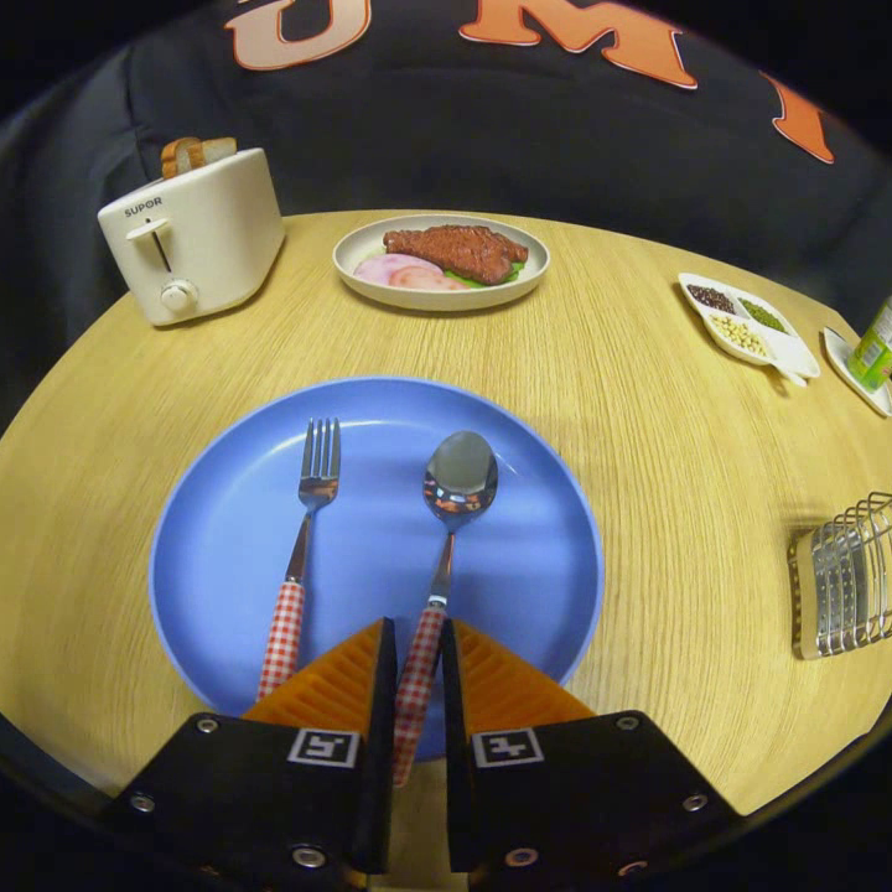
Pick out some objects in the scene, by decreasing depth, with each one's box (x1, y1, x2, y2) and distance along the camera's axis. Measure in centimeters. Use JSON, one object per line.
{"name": "white oval plate", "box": [333, 214, 550, 312], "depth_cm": 36.4}
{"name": "cooked meat", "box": [383, 224, 528, 285], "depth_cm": 32.5}
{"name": "white toaster", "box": [98, 149, 284, 326], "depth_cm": 24.2}
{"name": "metal fork", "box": [258, 419, 341, 700], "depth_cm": 21.6}
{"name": "blue plate", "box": [147, 378, 603, 715], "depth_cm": 17.5}

